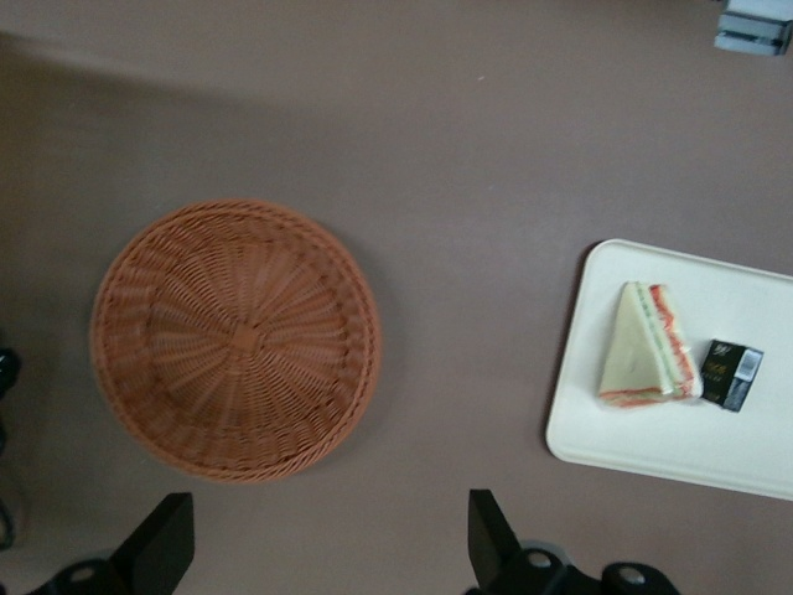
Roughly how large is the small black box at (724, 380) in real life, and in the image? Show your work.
Actual span ≈ 7.0 cm
Edges: (716, 403), (739, 344)
Span in pixels = √((739 - 716)² + (403 - 344)²) = 63 px
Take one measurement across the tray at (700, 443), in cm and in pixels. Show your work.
Actual span ≈ 26.7 cm
Edges: (667, 477), (705, 260)
Span in pixels = √((705 - 667)² + (477 - 260)²) = 220 px
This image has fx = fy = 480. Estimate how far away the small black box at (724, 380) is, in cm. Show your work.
Depth = focal length × actual span / span in pixels = 480 × 7.0 / 63 = 53.3 cm
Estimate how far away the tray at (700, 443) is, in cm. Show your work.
Depth = focal length × actual span / span in pixels = 480 × 26.7 / 220 = 58.3 cm
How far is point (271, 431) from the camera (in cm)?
53.7
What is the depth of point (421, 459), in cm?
56.7
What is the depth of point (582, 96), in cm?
54.1
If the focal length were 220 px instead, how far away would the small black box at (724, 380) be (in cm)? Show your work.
Depth = focal length × actual span / span in pixels = 220 × 7.0 / 63 = 24.4 cm
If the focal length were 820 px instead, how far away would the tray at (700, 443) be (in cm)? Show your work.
Depth = focal length × actual span / span in pixels = 820 × 26.7 / 220 = 99.5 cm
